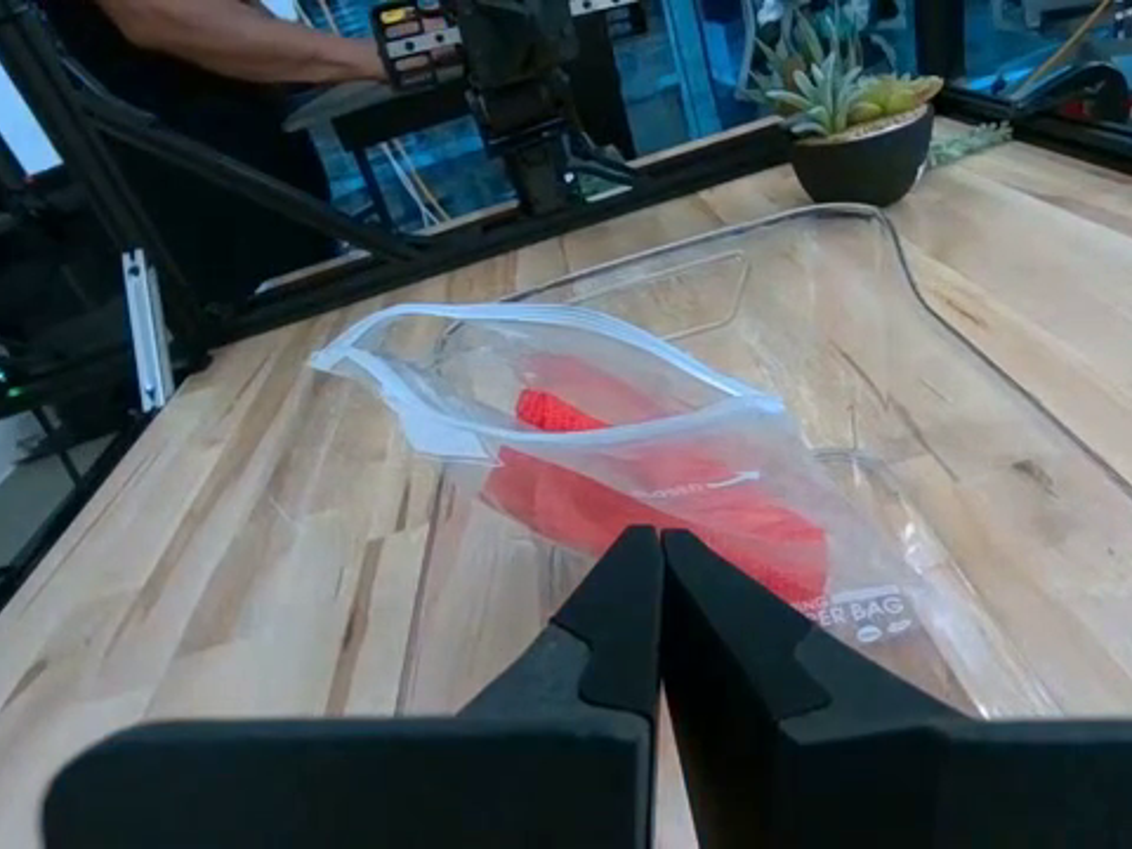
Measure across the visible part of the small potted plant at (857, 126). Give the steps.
Physical span: about 12.9 cm
Edge pixels: (769, 69), (921, 168)
Span in the image = sqrt((921 - 769)^2 + (168 - 69)^2) = 181 px
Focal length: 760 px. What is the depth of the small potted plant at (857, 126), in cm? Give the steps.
Depth = focal length * physical span / span in the image = 760 * 12.9 / 181 = 54.2 cm
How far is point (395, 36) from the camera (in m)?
0.497
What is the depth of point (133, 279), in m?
0.680
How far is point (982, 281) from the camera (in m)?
0.427
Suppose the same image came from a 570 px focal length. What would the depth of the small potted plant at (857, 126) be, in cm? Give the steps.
Depth = focal length * physical span / span in the image = 570 * 12.9 / 181 = 40.6 cm
